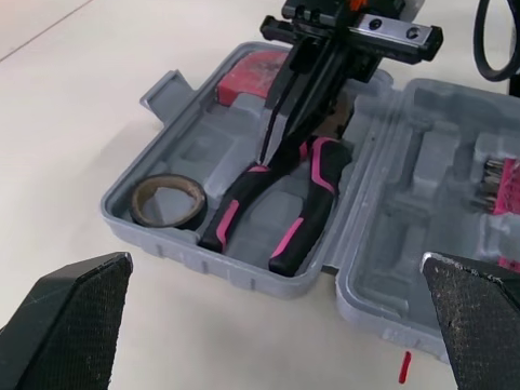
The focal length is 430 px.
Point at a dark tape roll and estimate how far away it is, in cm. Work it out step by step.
Position in the image: (147, 186)
Endpoints: (131, 199), (205, 203)
Size in the image = √((205 − 131)² + (203 − 199)²) = 74 px
Actual size ≈ 4.2 cm
Depth = focal length × actual size ÷ size in the image = 430 × 4.2 ÷ 74 = 24.4 cm
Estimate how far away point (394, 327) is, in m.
0.18
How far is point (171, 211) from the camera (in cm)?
23.6
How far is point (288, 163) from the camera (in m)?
0.25
